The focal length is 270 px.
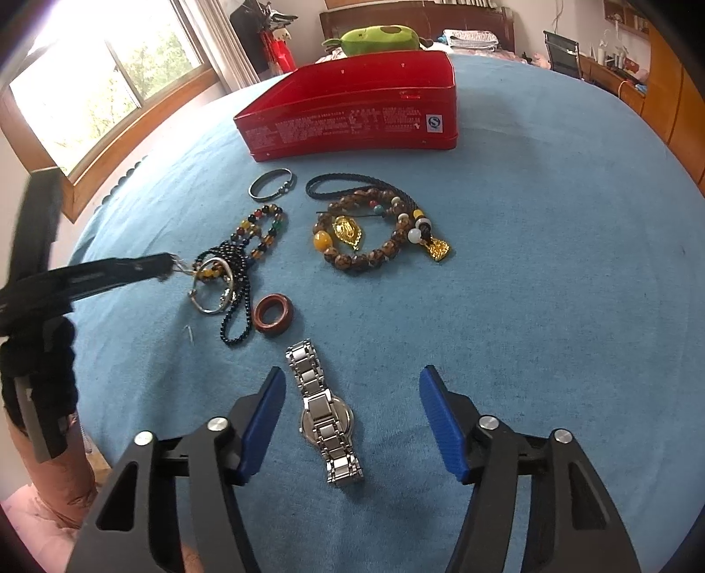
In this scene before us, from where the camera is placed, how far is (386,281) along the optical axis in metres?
0.175

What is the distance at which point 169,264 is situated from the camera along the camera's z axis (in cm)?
19.6

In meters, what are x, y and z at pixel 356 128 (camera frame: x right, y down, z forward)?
(0.004, -0.172, 0.232)

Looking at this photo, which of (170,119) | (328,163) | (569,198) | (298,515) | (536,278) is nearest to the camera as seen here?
(298,515)

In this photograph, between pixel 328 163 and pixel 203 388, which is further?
pixel 328 163

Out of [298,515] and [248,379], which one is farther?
[248,379]

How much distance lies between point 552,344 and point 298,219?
0.213 m

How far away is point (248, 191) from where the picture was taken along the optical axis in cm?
26.4

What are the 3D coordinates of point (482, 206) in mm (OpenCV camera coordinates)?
(102, -74, 186)

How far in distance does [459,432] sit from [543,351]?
99mm

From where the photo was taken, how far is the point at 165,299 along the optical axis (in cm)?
22.1

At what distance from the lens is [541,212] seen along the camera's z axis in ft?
0.563

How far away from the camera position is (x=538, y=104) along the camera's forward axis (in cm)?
25.7

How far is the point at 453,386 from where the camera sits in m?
0.136

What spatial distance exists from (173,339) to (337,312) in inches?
5.85

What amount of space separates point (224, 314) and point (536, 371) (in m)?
0.218

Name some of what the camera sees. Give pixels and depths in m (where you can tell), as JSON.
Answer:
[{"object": "blue cloth", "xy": [551, 273], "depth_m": 0.149}, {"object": "reddish ring", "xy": [274, 315]}, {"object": "metal bangle", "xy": [270, 182]}, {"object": "silver watch", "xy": [323, 414], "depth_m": 0.138}, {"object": "green plush", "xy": [379, 38]}, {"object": "black cord", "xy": [335, 182]}]

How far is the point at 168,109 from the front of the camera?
1.095 meters
